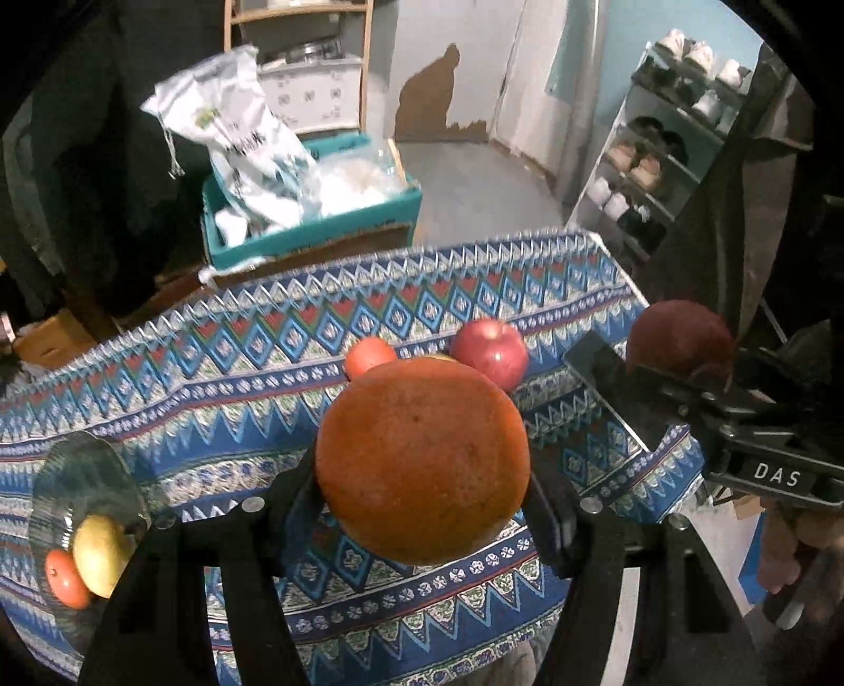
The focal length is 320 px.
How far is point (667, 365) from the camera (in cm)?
12.1
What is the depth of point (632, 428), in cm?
29.7
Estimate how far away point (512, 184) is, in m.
1.318
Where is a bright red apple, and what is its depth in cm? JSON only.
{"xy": [491, 351], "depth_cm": 26.6}
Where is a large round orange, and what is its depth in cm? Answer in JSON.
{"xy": [422, 459], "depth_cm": 7.6}
